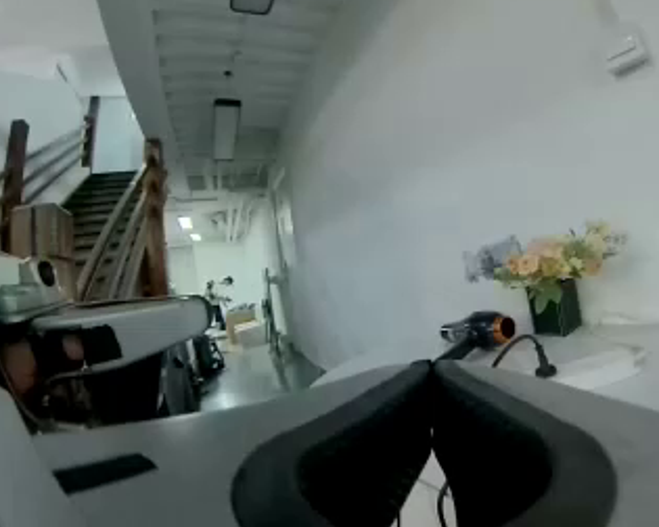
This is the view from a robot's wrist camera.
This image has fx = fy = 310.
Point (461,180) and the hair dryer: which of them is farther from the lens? Point (461,180).
